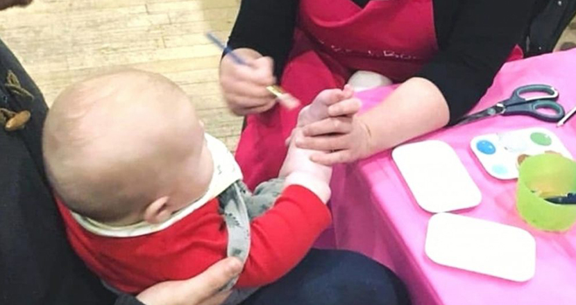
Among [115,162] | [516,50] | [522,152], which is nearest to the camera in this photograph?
[115,162]

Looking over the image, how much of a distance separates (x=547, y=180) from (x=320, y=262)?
0.29 meters

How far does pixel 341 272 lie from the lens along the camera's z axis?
1.07 m

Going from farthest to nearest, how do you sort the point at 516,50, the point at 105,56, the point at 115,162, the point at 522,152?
1. the point at 105,56
2. the point at 516,50
3. the point at 522,152
4. the point at 115,162

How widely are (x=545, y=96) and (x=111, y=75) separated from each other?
537 mm

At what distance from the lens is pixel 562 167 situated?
95 centimetres

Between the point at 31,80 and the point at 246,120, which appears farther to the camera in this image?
the point at 246,120

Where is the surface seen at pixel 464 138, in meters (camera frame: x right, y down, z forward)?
(0.21, -0.02, 1.04)

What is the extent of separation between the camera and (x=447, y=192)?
0.96 m

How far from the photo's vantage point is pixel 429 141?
104 centimetres

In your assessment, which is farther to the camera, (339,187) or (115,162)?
(339,187)

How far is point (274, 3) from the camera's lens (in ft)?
4.03

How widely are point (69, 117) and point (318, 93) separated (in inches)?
18.4

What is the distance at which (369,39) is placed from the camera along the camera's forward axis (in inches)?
46.6

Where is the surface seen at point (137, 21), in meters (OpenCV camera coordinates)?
(-0.39, -0.34, 2.24)

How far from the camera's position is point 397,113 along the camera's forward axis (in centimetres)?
103

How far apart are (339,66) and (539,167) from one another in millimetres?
394

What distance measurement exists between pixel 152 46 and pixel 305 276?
1234 mm

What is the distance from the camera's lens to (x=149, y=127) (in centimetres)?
85

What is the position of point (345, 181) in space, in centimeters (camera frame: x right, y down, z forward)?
(7, 4, 112)

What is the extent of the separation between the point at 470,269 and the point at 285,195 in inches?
8.8

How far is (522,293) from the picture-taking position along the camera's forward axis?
866 millimetres

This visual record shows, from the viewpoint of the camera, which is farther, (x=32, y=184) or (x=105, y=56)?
(x=105, y=56)
